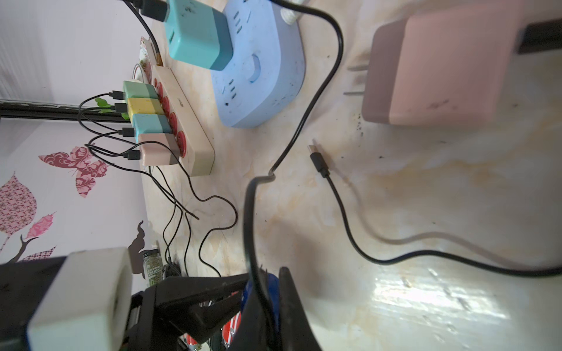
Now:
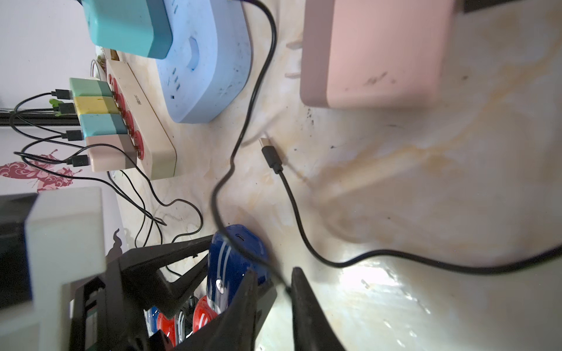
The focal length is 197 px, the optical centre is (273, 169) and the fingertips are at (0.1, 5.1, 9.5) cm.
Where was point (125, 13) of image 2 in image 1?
[202, 33]
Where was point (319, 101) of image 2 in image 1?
[380, 118]
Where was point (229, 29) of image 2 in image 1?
[290, 50]
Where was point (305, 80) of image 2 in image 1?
[368, 100]
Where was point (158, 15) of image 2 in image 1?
[223, 34]
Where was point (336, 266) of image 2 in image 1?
[380, 263]
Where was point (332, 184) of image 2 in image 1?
[378, 190]
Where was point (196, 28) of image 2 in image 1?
[259, 47]
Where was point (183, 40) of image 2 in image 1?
[246, 56]
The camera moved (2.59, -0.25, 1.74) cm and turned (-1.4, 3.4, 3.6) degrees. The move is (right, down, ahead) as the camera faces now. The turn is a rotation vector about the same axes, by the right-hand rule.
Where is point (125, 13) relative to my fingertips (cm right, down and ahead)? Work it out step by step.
In image 1: (202, 33)
Lens distortion: small
Corrected for the turn = (202, 33) rotated by (1.4, -3.4, -3.6) degrees = (178, 28)
Shift in x = 178 - 125 = 53 px
Pixels from centre = 178 - 273 = -95 px
Depth = (focal length · move right - pixels from centre · move ahead) / shift = (197 · 2.59 - (-95) · 1.74) / 53 = (510.23 - (-165.3)) / 53 = 675.53 / 53 = 12.7 cm
Right of the camera ≈ -9.5 cm
Down from the camera ≈ -9.4 cm
Offset = (right, down, depth) - fingertips = (-9.5, -9.4, 12.7) - (0.1, 5.1, 9.5) = (-9.6, -14.5, 3.2) cm
Would the fingertips close on that exact spot? no
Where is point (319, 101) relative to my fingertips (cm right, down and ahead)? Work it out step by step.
In image 1: (380, 118)
Lens distortion: small
Corrected for the turn = (380, 118) rotated by (1.4, -3.4, -3.6) degrees = (363, 108)
Shift in x = 363 - 319 = 44 px
Pixels from centre = 363 - 273 = 90 px
Depth = (focal length · move right - pixels from centre · move ahead) / shift = (197 · 2.59 - 90 · 1.74) / 44 = (510.23 - 156.6) / 44 = 353.63 / 44 = 8.0 cm
Right of the camera ≈ 1.9 cm
Down from the camera ≈ -2.6 cm
Offset = (right, down, depth) - fingertips = (1.9, -2.6, 8.0) - (0.1, 5.1, 9.5) = (1.8, -7.7, -1.5) cm
Would the fingertips close on that exact spot? no
